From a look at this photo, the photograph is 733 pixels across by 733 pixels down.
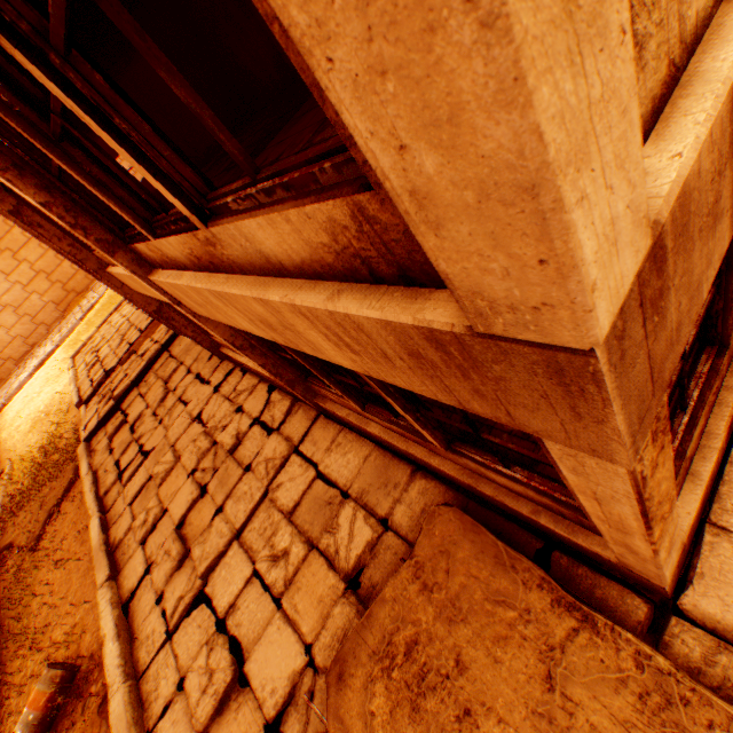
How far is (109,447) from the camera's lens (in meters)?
11.6

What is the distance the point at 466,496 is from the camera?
432 cm

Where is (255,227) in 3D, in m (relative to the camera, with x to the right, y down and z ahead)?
(-0.47, -0.60, 1.57)

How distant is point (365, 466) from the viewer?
5352mm

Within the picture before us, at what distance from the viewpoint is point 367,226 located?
109 cm

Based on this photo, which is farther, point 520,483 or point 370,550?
point 370,550

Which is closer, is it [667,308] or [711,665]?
[667,308]

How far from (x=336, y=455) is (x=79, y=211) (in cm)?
443

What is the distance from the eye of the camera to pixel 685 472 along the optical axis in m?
2.92

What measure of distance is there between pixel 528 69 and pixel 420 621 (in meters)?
4.04

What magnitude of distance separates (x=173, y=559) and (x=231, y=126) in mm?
9785

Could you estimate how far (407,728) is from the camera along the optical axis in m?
3.01

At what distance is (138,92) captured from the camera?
11711 millimetres

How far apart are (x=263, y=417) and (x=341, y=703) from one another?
513cm

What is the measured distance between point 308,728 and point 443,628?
209 cm

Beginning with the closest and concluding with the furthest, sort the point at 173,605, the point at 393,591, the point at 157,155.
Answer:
the point at 157,155
the point at 393,591
the point at 173,605

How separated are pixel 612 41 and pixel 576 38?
12 cm

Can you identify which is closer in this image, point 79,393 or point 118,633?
point 118,633

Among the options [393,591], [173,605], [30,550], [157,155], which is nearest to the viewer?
[157,155]

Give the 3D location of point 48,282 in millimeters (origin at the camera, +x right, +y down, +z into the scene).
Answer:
(-29240, -7745, 33719)

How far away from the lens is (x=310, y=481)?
19.1 ft

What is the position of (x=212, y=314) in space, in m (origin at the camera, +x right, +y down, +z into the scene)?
(-1.66, -0.56, 3.94)

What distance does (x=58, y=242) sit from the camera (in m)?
7.57
